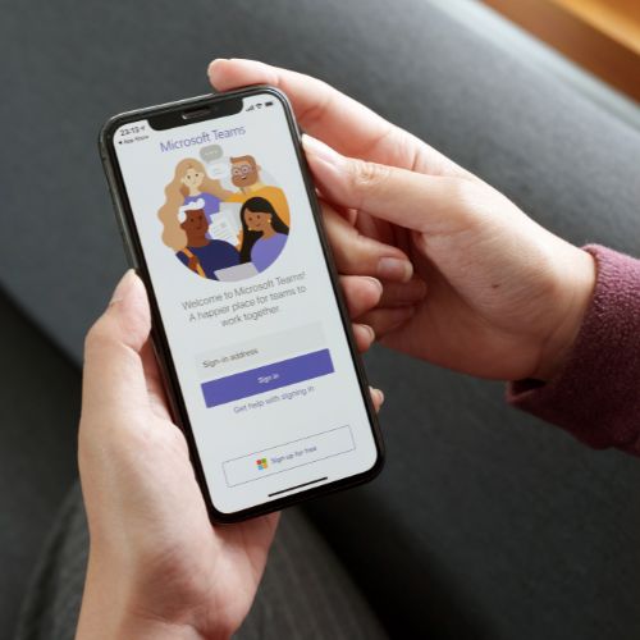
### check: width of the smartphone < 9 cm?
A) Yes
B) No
A

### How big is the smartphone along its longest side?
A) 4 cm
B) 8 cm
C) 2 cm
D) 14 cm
D

